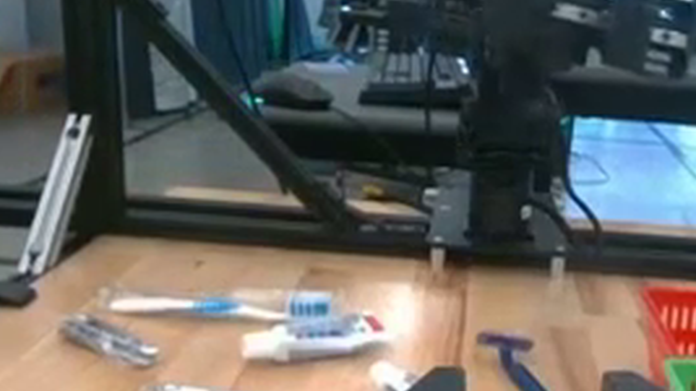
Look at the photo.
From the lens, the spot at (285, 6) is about 496 cm away.
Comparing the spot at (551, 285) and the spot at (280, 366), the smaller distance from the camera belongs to the spot at (280, 366).
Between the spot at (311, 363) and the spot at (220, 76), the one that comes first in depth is the spot at (311, 363).
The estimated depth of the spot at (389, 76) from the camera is 127 cm.
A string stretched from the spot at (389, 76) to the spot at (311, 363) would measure 78 cm.
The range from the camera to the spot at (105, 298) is 65 cm.
